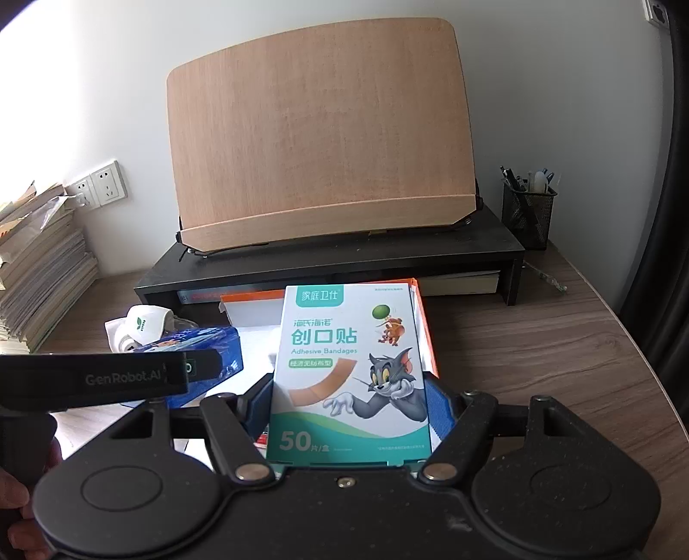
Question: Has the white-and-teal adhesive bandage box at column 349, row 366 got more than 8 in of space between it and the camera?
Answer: No.

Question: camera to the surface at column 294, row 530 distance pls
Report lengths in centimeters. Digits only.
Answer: 4.3

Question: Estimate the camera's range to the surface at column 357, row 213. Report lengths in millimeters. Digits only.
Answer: 367

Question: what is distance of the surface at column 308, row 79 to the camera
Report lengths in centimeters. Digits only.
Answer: 32.1

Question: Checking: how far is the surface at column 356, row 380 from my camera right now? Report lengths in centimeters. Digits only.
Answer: 13.0

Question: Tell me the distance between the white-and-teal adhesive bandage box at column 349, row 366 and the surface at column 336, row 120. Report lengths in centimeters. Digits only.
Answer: 31.8

